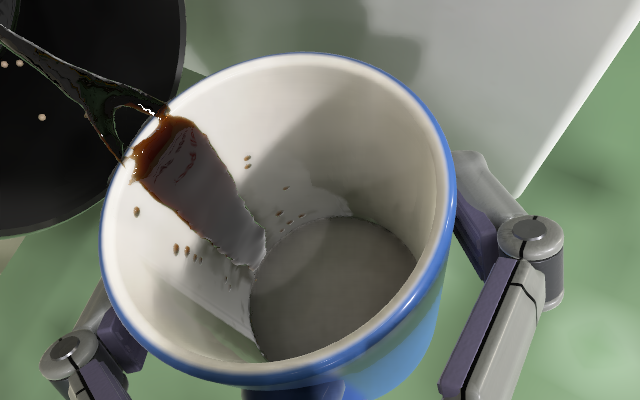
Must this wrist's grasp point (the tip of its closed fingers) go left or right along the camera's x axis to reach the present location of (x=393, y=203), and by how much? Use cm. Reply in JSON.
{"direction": "right", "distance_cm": 3.2}

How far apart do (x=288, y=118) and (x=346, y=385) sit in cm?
7.4

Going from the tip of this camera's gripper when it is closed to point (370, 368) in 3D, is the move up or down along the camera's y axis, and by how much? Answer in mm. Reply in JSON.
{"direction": "down", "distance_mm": 28}

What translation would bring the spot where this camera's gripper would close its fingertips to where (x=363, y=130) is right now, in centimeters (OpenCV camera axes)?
(1.9, -2.8, 0.5)

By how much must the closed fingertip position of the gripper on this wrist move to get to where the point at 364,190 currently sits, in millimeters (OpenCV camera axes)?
(22, -12, 40)

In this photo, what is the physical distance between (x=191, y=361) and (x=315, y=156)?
0.276ft

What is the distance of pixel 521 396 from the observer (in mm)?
359

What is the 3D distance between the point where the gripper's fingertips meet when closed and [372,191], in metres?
0.046

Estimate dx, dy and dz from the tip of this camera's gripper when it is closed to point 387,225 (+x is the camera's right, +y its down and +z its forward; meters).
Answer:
(0.033, 0.002, 0.055)

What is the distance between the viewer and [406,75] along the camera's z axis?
17.3cm

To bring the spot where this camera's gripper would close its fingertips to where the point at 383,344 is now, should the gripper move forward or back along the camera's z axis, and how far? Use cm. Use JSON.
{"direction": "back", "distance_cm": 3.9}

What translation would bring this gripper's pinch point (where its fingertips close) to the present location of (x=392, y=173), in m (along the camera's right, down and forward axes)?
(0.028, -0.016, 0.014)

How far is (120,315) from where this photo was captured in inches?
3.78

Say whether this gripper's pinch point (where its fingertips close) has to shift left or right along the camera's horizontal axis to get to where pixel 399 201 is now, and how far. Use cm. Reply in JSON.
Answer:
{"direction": "right", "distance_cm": 3.2}

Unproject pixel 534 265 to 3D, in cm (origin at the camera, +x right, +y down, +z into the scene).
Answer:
(4.0, 1.2, 8.9)

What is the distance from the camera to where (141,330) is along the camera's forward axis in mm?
93

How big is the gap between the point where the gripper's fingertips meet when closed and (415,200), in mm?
36

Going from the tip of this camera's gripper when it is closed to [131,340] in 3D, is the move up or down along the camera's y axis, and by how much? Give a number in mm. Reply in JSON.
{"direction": "down", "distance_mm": 24}

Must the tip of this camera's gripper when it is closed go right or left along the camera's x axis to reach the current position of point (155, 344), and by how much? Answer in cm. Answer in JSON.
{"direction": "left", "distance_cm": 2.5}

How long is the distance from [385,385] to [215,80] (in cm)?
10.0
